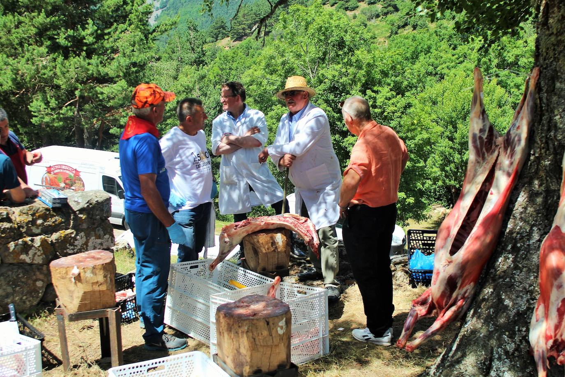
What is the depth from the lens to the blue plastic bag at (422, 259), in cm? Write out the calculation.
Edges: (409, 259), (434, 259)
Real size across the view ≈ 27.1 cm
Size in pixels = 434 − 409 = 25 px
Focal length ≈ 470 px
Distance = focal length × real size ÷ size in pixels = 470 × 27.1 ÷ 25 = 509.5 cm
